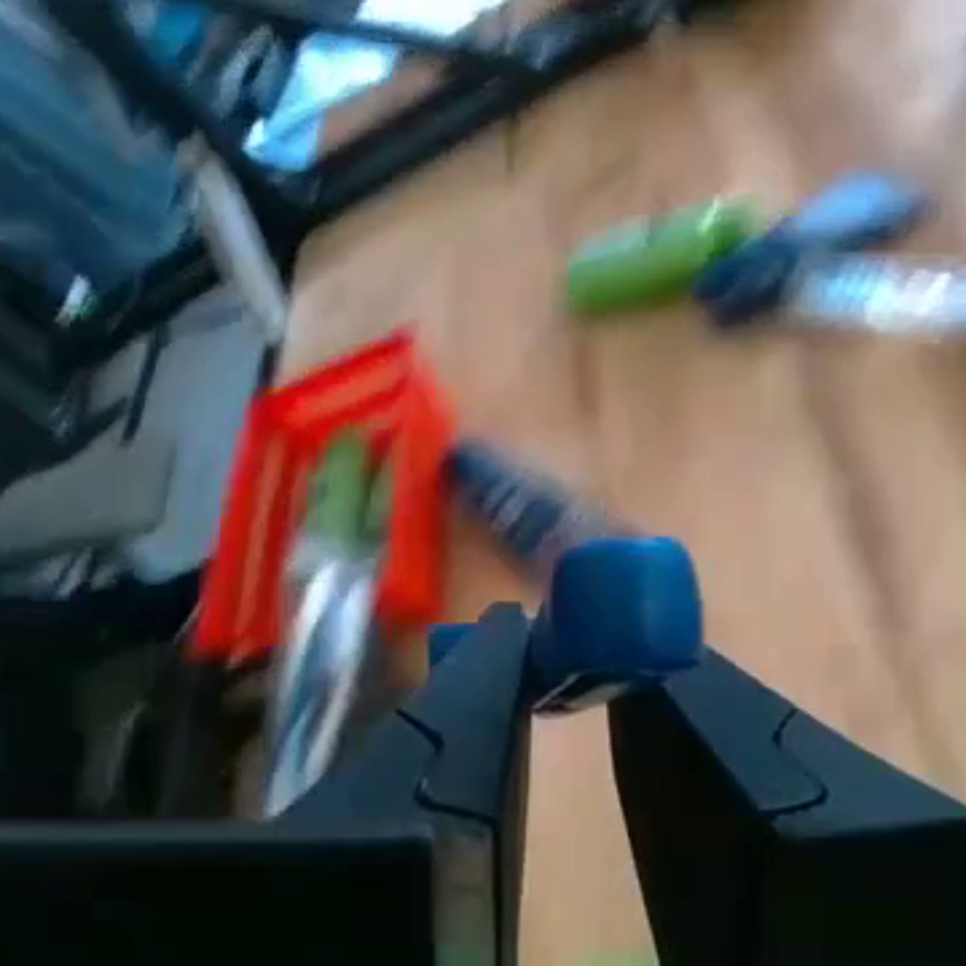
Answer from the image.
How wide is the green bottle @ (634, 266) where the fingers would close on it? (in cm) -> Looks like 3.8 cm.
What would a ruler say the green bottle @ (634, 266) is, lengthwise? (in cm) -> It's 9.3 cm long.
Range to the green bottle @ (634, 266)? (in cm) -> Approximately 42.4 cm.
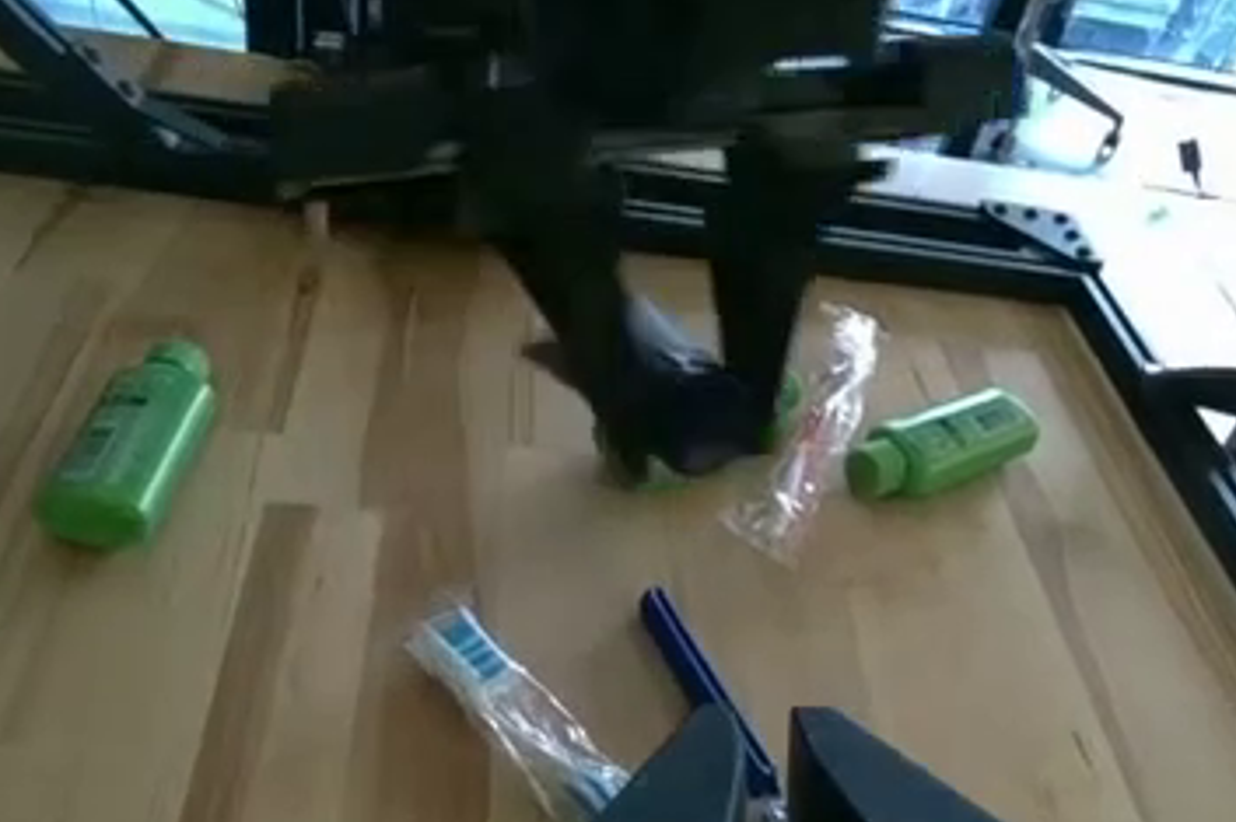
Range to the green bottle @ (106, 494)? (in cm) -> Approximately 37.9 cm.
